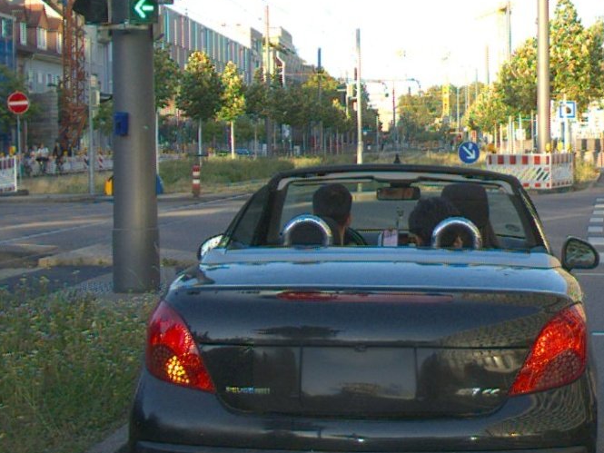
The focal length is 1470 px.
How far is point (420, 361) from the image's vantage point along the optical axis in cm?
489

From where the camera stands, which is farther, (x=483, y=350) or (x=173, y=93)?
(x=173, y=93)

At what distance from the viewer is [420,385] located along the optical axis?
4.89m

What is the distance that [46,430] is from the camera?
7130mm

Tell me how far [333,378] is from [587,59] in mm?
42145

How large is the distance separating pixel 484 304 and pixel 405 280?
30cm

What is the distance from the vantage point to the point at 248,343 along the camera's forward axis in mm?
5046

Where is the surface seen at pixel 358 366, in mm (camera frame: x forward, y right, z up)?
(4860, 186, -435)

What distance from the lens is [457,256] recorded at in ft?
18.5

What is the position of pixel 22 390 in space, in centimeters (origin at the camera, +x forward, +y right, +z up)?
(705, -127, -71)

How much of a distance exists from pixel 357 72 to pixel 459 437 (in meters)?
38.3

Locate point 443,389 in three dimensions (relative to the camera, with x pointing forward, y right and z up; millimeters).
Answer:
(4885, 469, -517)

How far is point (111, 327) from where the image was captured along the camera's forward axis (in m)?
9.76

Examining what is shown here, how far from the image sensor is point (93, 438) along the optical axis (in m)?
6.97

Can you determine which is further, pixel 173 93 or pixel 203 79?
pixel 203 79

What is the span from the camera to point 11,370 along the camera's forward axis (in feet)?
26.6

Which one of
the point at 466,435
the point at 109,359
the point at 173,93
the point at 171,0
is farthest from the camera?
the point at 173,93

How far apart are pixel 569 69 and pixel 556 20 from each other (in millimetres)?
1627

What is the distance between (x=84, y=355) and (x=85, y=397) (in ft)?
2.49

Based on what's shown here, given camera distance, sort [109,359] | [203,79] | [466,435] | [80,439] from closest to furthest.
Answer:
[466,435], [80,439], [109,359], [203,79]

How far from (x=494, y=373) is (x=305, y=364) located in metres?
0.64

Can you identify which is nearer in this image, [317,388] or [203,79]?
[317,388]

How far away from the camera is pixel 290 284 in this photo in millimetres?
4902
